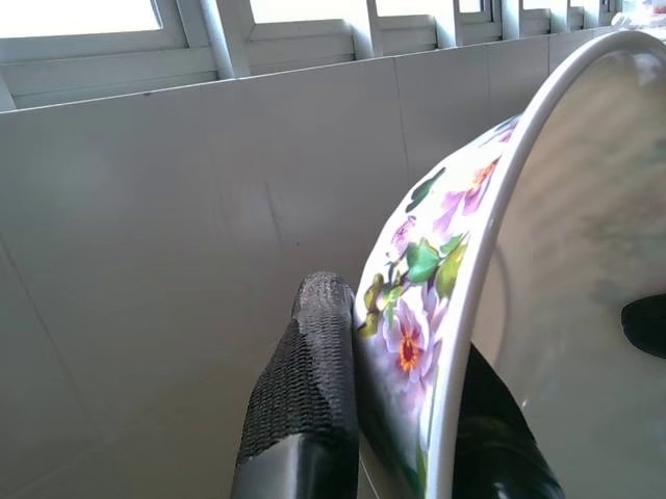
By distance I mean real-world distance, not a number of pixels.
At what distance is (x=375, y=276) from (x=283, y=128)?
32.0 cm

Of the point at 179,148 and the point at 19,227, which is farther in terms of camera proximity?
the point at 179,148

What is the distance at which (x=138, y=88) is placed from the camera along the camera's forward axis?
0.368 m

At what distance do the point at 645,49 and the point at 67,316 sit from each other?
333 mm

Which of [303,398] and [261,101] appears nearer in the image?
[303,398]

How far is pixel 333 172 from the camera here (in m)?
0.421

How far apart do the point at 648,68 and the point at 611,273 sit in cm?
7.9

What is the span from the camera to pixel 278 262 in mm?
397

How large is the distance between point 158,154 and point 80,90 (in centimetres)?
10.0

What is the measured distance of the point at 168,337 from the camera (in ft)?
1.113

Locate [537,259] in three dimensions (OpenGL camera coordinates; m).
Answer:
(0.069, -0.003, -0.146)

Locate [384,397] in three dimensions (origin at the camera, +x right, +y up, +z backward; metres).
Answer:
(0.008, -0.024, -0.068)

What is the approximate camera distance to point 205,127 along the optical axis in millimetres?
330

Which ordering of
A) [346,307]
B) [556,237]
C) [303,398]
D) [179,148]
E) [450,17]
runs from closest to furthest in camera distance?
[303,398], [346,307], [556,237], [179,148], [450,17]

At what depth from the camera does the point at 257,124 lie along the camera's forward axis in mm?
359

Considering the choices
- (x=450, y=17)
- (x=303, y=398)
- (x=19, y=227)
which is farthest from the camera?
(x=450, y=17)

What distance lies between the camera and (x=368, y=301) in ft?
0.263

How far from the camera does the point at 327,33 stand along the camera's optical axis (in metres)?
0.495

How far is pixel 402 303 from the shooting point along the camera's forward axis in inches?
2.77

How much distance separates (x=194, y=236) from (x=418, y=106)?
0.989 feet

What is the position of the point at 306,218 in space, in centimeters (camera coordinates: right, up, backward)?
(-3.0, 3.0, -41.0)

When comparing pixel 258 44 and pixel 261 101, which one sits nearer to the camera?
pixel 261 101

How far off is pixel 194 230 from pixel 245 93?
0.395 ft
